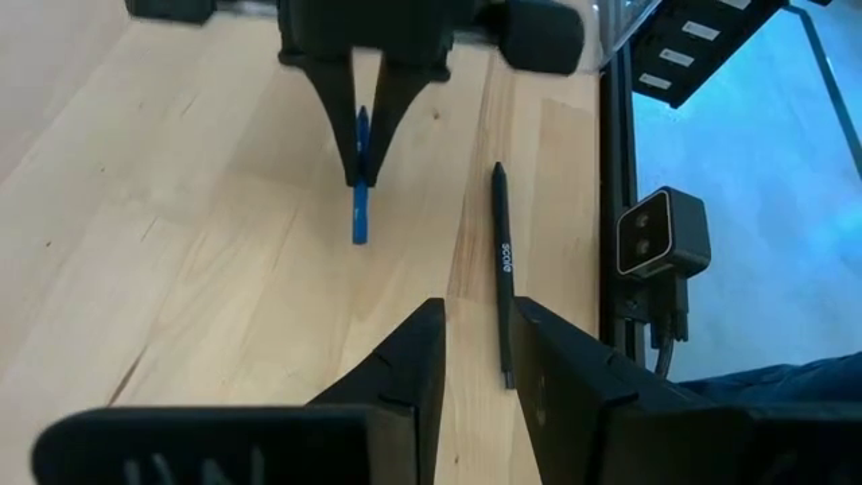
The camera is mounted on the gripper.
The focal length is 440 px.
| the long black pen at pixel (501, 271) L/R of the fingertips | right |
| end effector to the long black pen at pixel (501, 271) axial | 14 cm |
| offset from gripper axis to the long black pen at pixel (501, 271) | right by 3 cm; down by 5 cm |
